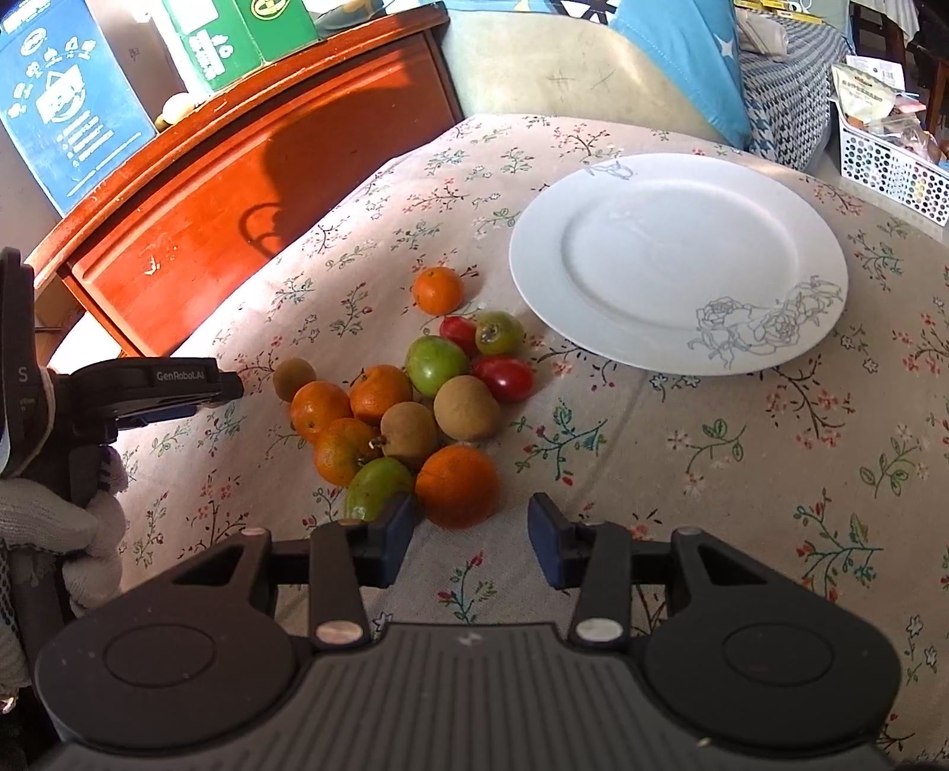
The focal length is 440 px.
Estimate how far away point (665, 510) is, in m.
0.155
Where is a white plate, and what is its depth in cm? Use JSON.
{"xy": [670, 263], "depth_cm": 22.5}
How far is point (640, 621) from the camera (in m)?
0.132
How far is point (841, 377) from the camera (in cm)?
15.8
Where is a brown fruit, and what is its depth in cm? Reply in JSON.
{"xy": [466, 408], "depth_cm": 18.8}
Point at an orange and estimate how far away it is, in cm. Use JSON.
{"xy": [456, 486], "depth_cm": 16.2}
